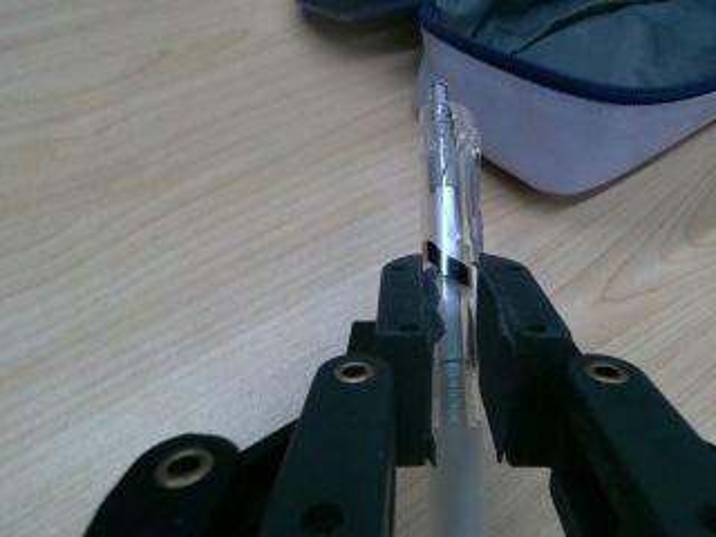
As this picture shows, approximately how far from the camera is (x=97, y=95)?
23.2cm

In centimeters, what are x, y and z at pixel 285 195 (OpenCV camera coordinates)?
(-2.7, -2.8, 19.0)

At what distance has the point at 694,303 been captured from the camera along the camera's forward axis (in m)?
0.153

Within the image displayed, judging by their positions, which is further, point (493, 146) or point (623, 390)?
point (493, 146)

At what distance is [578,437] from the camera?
0.207ft

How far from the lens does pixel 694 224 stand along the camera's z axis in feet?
0.569

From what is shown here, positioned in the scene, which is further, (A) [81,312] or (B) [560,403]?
(A) [81,312]

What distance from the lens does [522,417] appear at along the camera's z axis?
75mm

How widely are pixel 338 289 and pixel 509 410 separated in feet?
0.309

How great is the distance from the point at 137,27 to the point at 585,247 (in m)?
0.251

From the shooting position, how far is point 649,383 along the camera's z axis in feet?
0.213

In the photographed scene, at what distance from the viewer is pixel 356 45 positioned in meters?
0.252

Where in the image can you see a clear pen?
[448,202]

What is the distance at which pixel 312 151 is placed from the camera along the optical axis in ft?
0.671

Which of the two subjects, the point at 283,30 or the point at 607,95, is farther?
the point at 283,30

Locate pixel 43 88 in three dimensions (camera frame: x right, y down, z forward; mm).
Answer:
(-144, -83, 236)

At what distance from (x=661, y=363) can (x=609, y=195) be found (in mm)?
72

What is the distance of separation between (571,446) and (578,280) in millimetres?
106
